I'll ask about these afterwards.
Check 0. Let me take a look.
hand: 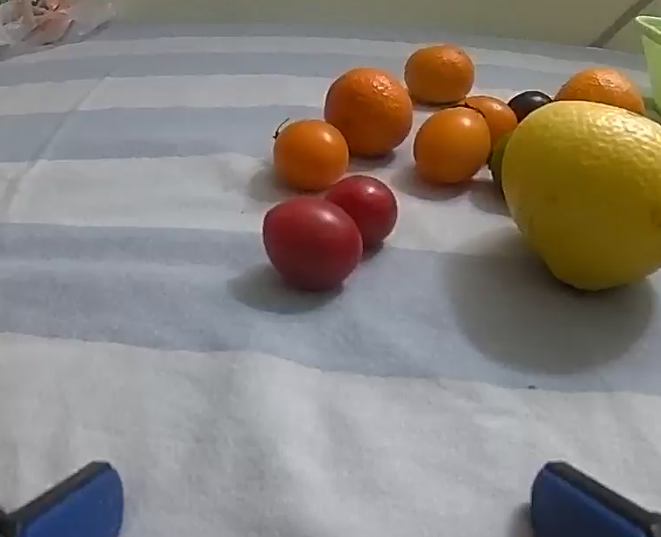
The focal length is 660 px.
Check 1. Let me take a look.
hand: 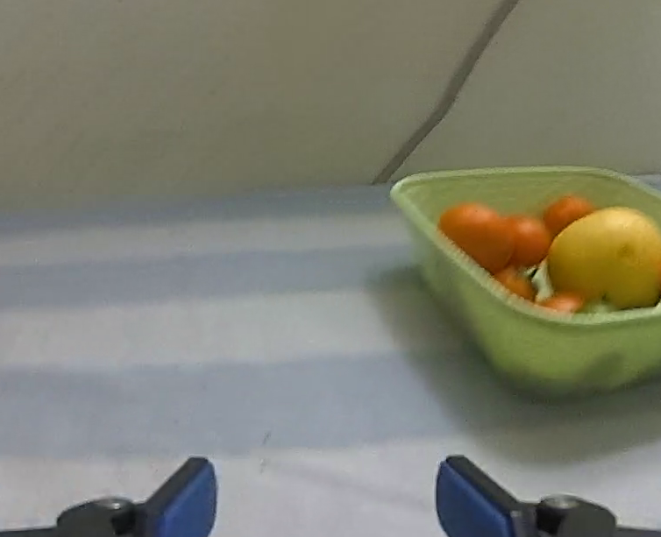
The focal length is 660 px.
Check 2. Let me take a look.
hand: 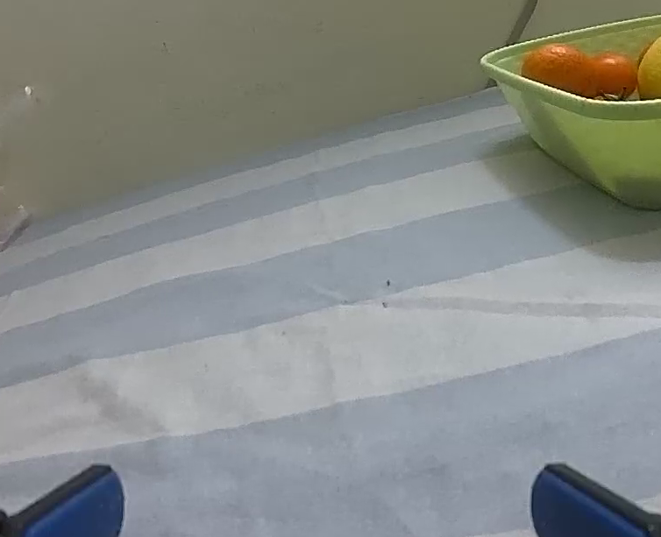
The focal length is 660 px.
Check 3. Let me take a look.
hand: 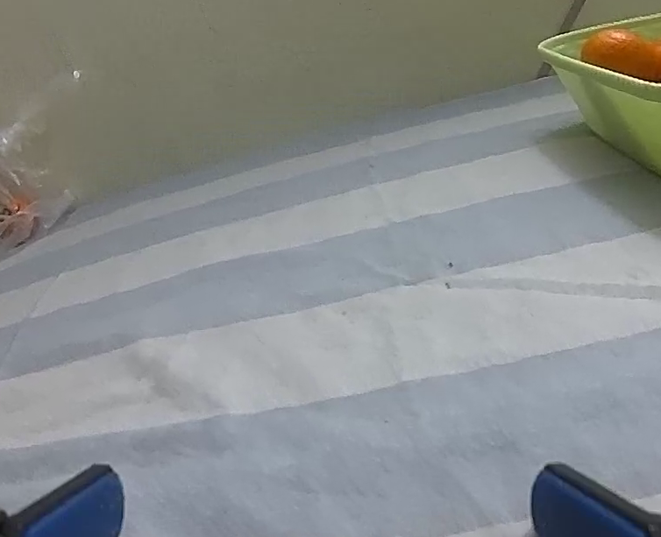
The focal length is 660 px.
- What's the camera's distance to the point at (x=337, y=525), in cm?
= 16.7
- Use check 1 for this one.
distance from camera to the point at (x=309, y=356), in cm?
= 31.0
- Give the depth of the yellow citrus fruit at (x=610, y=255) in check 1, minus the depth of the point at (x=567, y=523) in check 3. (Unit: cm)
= 17.3
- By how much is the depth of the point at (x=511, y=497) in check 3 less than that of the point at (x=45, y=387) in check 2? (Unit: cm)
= 12.2
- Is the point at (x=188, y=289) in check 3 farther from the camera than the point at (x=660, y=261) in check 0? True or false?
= true
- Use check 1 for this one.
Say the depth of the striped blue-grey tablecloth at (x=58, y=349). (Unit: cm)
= 30.9
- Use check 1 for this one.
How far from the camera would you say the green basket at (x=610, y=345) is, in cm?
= 25.1
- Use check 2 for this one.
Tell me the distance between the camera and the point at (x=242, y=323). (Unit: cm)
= 27.8
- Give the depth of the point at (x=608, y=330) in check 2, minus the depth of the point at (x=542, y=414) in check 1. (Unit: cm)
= -6.6
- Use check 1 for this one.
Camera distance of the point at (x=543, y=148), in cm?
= 56.2
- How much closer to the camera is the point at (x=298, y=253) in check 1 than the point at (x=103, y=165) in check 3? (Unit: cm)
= 15.7
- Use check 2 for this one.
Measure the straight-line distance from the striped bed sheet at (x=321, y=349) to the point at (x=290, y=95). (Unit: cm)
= 34.2
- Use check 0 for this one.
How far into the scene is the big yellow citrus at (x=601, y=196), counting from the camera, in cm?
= 18.9
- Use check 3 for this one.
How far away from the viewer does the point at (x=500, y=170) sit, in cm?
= 33.7
